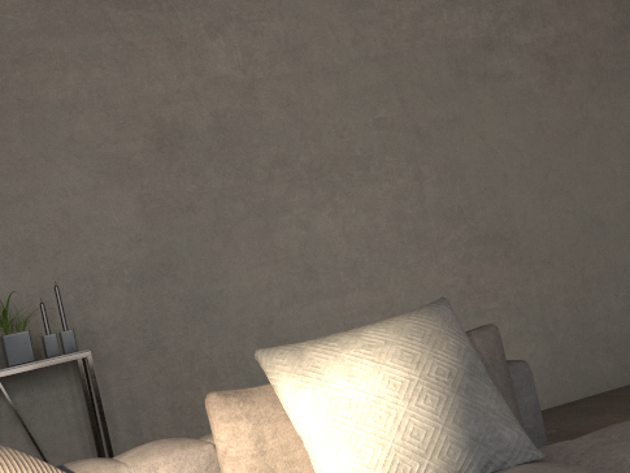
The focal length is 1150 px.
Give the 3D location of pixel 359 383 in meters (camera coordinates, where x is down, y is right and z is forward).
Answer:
(0.34, 0.10, 2.60)

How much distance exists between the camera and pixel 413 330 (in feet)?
9.00

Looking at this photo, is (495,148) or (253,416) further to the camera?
(495,148)

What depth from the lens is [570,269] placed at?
591 cm

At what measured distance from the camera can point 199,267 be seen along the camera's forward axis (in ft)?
17.1

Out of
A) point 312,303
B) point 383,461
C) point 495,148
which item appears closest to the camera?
point 383,461

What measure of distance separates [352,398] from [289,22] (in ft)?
10.7

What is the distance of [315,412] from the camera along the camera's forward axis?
2.57m

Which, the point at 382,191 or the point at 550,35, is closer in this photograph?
the point at 382,191

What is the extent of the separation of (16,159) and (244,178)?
40.4 inches

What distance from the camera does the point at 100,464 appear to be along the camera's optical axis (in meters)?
2.65

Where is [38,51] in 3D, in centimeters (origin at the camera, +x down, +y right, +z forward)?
(-81, -121, 508)

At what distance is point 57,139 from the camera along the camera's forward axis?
507 centimetres

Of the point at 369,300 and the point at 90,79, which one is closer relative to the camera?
the point at 90,79

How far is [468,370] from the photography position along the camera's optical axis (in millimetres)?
2680

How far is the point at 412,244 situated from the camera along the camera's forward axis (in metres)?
5.61

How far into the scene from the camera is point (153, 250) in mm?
5161

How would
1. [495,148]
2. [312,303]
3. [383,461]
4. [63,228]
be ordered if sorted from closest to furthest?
[383,461] < [63,228] < [312,303] < [495,148]

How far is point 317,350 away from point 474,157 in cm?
327

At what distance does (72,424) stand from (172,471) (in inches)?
95.6

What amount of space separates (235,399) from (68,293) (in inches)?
99.2

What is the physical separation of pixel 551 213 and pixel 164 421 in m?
2.26

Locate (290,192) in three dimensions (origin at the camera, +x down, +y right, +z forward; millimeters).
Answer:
(-204, -115, 5417)
